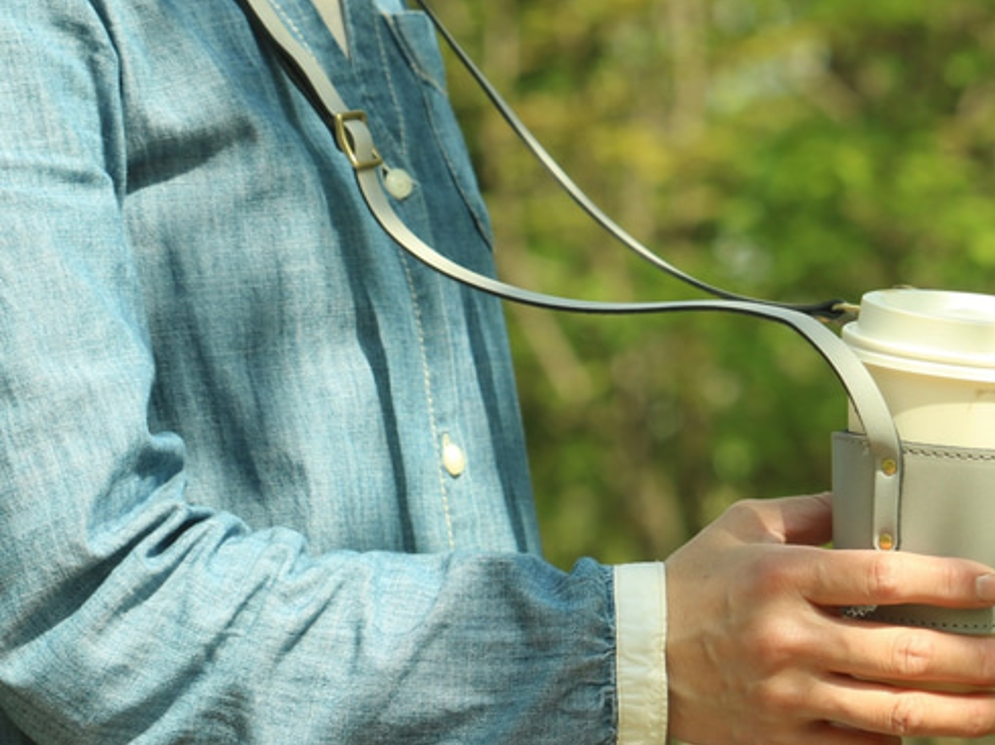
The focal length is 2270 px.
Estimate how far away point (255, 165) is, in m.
0.916
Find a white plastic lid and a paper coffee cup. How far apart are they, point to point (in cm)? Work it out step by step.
White plastic lid: at (967, 336), depth: about 83.5 cm
Paper coffee cup: at (963, 438), depth: about 83.6 cm
Gap in the image plane: about 3.8 cm
Depth gap = 83.6 - 83.5 = 0.1 cm
Distance = sqrt(gap in the image plane^2 + depth gap^2) = sqrt(3.8^2 + 0.1^2) = 3.8 cm
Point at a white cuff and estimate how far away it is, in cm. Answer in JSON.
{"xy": [641, 672], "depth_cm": 82.9}
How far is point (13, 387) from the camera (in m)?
0.800
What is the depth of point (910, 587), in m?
0.802
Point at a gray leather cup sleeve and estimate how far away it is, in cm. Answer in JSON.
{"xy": [957, 520], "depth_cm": 82.9}
